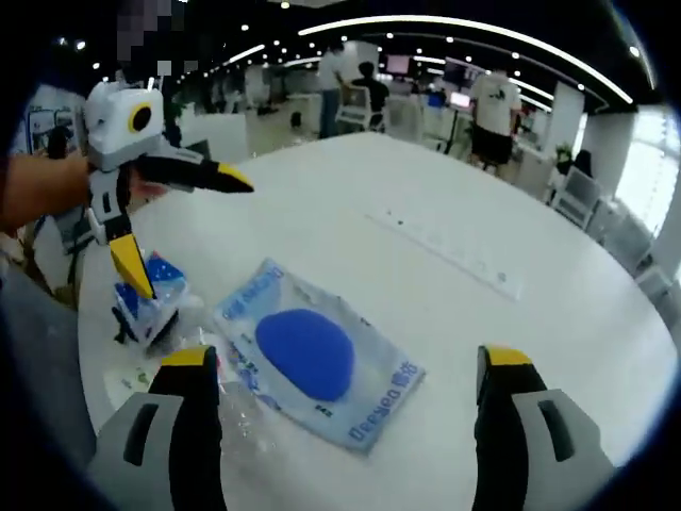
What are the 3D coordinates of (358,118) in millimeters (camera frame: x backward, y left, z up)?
(-2493, -168, 1672)

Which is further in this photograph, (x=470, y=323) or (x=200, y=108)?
(x=200, y=108)

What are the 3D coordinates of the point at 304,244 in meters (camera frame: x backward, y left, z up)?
(-0.331, 0.059, 0.011)

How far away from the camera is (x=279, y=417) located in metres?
0.154

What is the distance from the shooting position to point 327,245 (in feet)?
1.089

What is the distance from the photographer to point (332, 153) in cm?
66.3

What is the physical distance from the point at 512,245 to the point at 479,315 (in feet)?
0.728

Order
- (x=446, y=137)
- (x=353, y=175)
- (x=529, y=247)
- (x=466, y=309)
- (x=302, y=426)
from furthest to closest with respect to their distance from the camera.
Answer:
1. (x=446, y=137)
2. (x=353, y=175)
3. (x=529, y=247)
4. (x=466, y=309)
5. (x=302, y=426)

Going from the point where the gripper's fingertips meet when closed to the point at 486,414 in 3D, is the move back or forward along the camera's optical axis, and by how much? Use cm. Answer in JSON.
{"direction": "back", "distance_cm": 7.5}

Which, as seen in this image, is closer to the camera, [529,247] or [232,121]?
[529,247]

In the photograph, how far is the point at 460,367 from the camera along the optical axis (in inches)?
7.63

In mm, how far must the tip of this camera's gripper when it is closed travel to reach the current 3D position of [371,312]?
123

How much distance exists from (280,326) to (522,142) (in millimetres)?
3228

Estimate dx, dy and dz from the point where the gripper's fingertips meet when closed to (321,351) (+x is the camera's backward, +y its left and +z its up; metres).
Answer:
(-0.072, 0.033, -0.040)

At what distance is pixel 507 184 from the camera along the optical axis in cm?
64.2

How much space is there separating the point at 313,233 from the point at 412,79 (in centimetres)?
341.1

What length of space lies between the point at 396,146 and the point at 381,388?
835mm

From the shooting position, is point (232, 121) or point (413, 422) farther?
point (232, 121)

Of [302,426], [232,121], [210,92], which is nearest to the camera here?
[302,426]

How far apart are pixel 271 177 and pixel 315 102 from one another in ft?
13.597

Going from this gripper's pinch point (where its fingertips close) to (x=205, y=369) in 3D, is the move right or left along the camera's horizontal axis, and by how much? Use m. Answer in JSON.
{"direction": "left", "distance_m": 0.071}

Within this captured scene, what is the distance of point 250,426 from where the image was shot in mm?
143

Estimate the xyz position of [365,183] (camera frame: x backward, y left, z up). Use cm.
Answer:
(-50.3, -4.8, 15.6)

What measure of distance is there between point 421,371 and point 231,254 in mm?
291

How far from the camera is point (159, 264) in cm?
23.1

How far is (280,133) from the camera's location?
12.621ft

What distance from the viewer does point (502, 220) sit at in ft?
1.411
